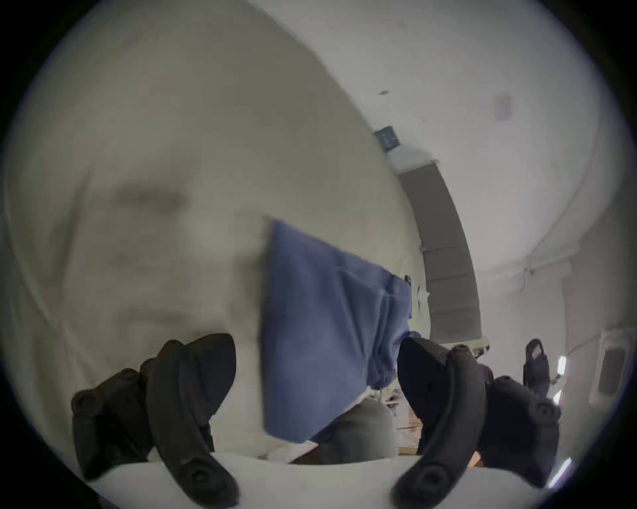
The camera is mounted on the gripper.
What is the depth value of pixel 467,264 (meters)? Its depth is about 0.770 meters.
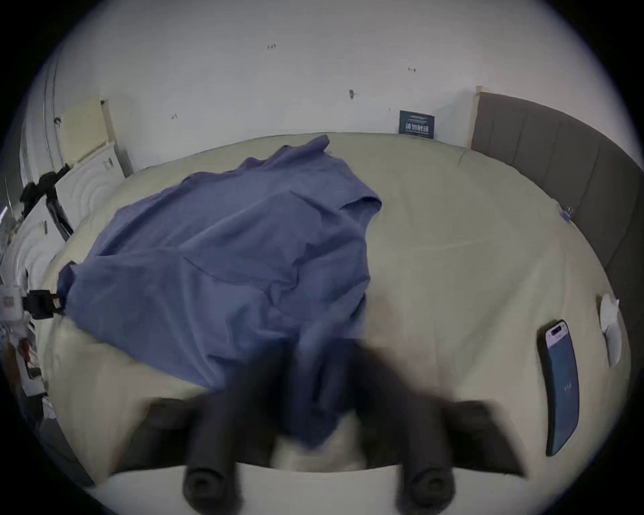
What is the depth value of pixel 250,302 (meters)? Its depth is about 0.141 meters.
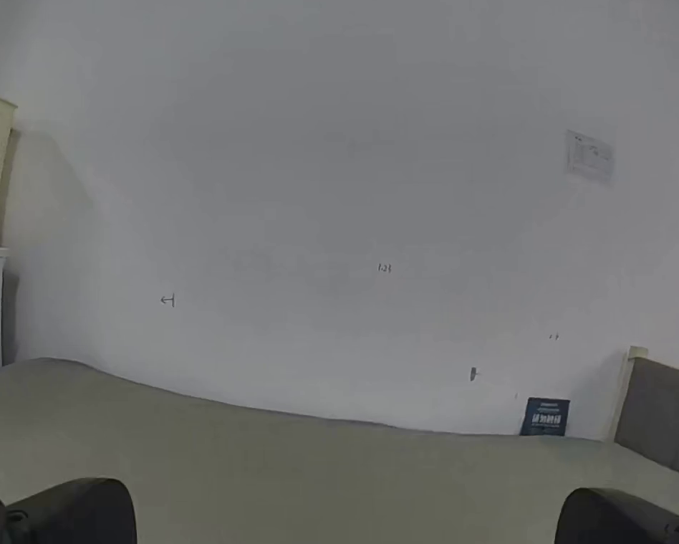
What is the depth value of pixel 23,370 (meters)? Its depth is about 0.942 meters.
